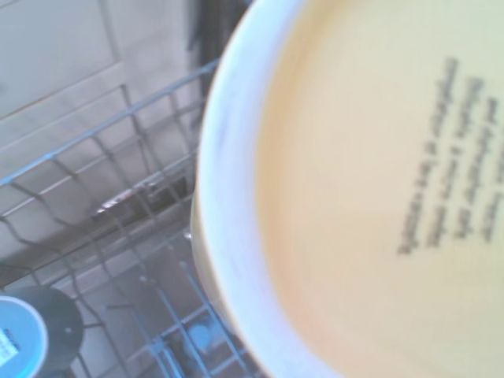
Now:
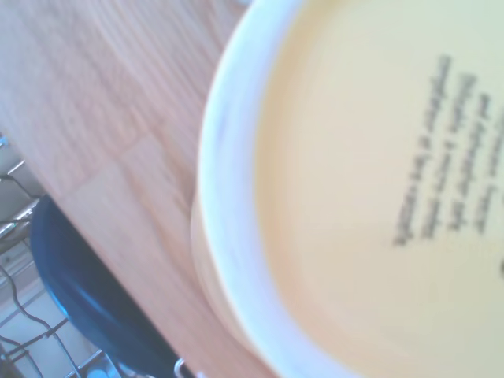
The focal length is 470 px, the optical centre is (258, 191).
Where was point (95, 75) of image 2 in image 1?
out of view
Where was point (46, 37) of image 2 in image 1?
out of view
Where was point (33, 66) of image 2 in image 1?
out of view
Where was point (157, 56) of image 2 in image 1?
out of view
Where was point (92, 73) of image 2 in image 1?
out of view
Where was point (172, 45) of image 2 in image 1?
out of view
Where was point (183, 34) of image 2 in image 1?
out of view
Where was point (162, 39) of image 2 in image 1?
out of view
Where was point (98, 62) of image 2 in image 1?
out of view
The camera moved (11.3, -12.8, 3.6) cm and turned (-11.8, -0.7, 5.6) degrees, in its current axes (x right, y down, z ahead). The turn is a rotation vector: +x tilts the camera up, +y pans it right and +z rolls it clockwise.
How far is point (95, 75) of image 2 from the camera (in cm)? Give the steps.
Same point in image 1: out of view, so can't triangulate
Estimated depth ≈ 17.9 cm
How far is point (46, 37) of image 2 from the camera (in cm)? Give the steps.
Same point in image 1: out of view, so can't triangulate
Estimated depth ≈ 17.7 cm
